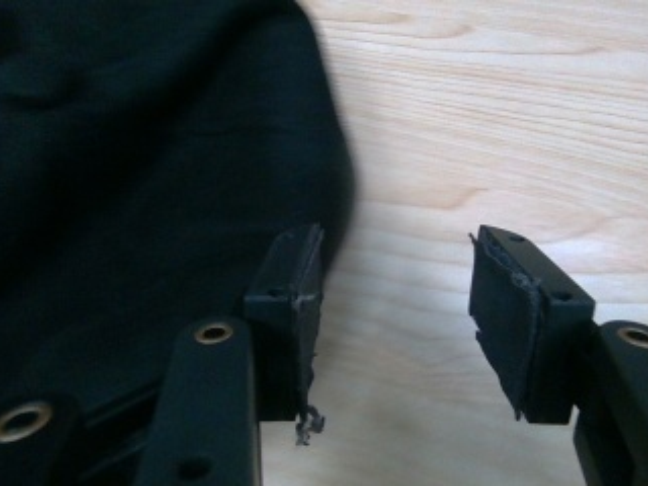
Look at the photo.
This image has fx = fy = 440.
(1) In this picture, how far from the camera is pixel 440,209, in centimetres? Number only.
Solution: 19
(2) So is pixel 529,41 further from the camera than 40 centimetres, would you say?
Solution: No.
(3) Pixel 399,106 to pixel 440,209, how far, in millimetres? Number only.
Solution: 58
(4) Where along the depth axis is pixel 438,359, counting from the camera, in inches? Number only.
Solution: 7
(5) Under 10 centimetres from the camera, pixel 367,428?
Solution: No.
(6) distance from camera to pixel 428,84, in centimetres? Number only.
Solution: 21
